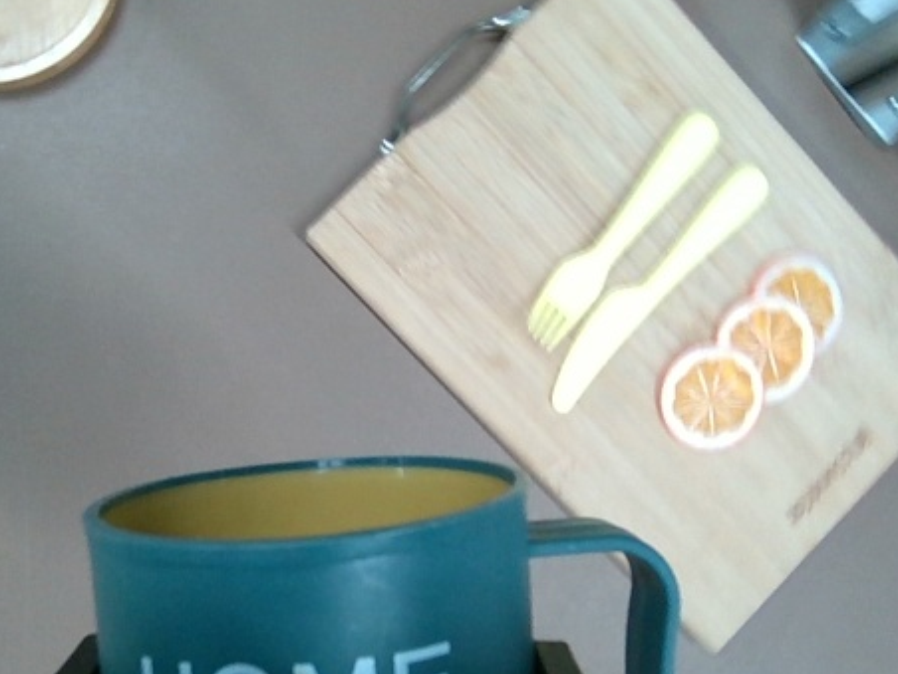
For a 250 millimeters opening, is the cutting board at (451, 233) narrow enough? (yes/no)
no
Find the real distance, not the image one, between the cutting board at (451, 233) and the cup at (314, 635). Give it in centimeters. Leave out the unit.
33.3
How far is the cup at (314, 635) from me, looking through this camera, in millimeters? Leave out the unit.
102
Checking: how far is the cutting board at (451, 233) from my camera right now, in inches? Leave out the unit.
16.1
